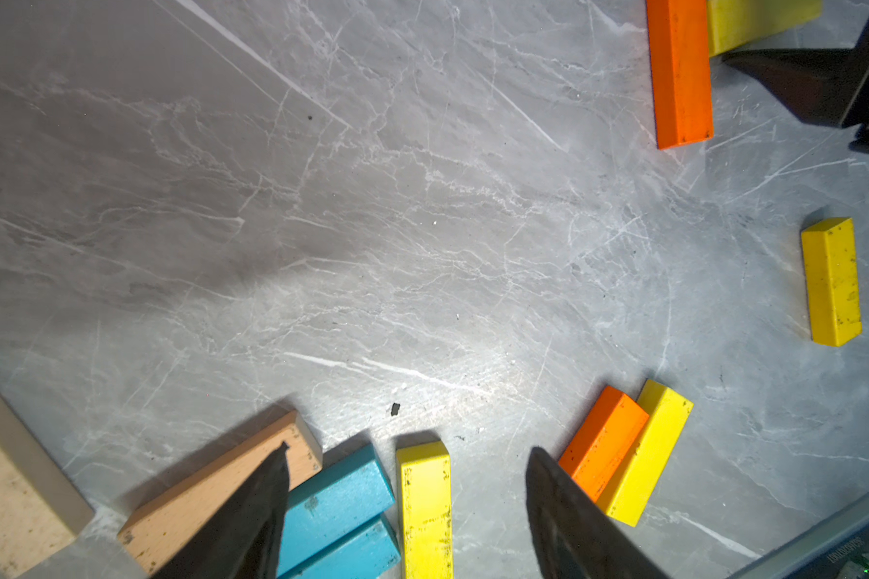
1. alignment move for the tan block at pixel column 216, row 490, in meters?
0.093 metres to the left; 0.066 metres down
2. Tell me the along-axis distance from the gripper's tips to the yellow block at pixel column 423, row 505. [meters]
0.049 metres
3. How far ahead, along the approach direction, is the tan block at pixel column 216, row 490 from the gripper fingers, in meters?
0.035 metres
4. On the wrist camera, does the arm need to shift up or down to be pointed dead at the yellow block at pixel column 423, row 505?
Down
